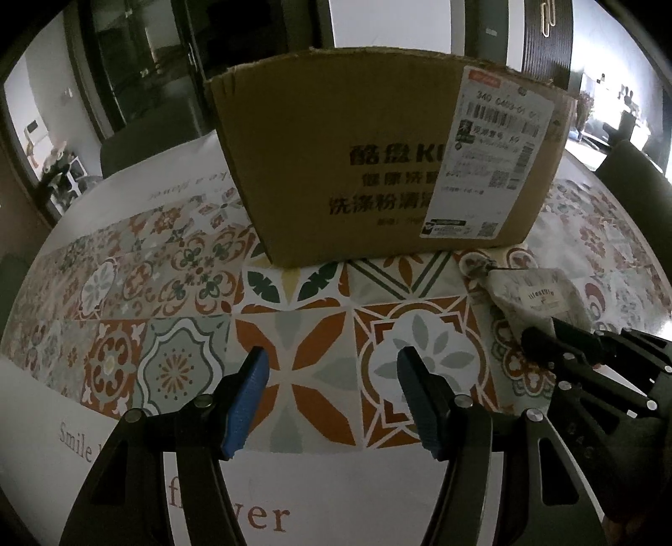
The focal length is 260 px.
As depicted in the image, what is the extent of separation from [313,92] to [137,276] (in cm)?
26.1

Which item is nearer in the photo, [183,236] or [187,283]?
[187,283]

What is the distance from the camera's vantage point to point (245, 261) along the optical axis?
0.724 ft

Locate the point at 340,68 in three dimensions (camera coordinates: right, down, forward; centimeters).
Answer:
(0.3, -9.9, 8.7)

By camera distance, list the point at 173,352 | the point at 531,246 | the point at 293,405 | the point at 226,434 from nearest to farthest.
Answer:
the point at 226,434, the point at 293,405, the point at 173,352, the point at 531,246

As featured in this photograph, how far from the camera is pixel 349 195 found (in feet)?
0.49

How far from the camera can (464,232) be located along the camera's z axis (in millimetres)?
179

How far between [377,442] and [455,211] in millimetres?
158

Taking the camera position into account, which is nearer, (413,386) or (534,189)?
(413,386)

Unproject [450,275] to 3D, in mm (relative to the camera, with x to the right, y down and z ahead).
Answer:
(93, -8, 190)

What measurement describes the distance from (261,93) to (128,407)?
0.24 meters

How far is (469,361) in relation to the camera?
14.9cm

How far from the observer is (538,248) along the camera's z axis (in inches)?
7.75

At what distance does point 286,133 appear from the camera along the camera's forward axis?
115mm

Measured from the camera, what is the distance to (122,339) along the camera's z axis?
0.604 ft

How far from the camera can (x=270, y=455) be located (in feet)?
0.42

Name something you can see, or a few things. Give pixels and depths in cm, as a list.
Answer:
- pouch (542, 298): 15.0 cm
- tile-print tablecloth (168, 303): 20.3 cm

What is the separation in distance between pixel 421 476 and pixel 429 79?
212 mm
